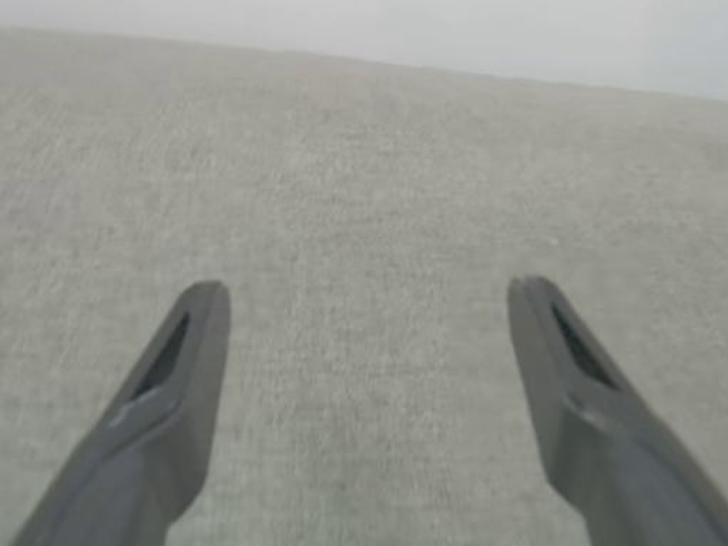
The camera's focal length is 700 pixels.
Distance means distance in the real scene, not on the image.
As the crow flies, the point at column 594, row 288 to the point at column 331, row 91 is 15.6 centimetres.
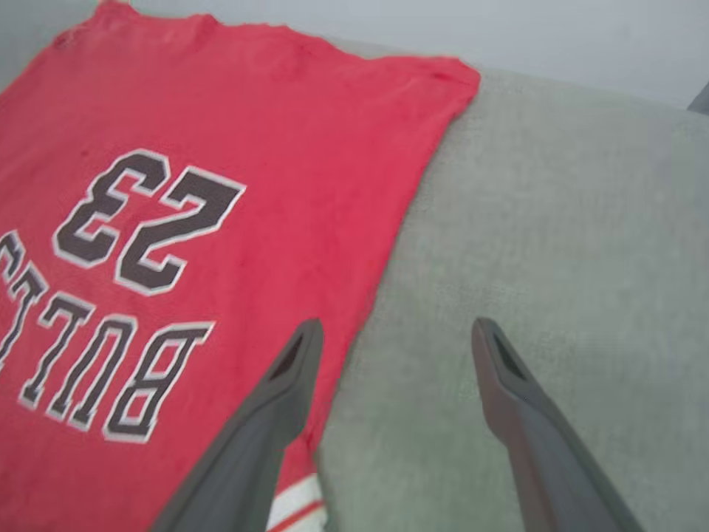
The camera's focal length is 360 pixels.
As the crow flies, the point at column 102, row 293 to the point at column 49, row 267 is 4.2 centimetres.
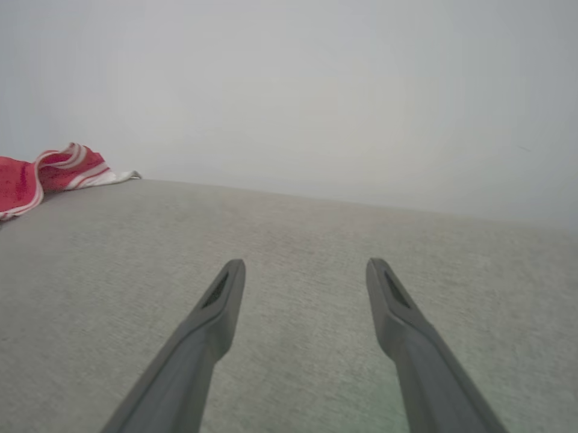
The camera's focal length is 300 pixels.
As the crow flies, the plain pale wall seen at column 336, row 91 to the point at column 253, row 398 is 37.3 centimetres.
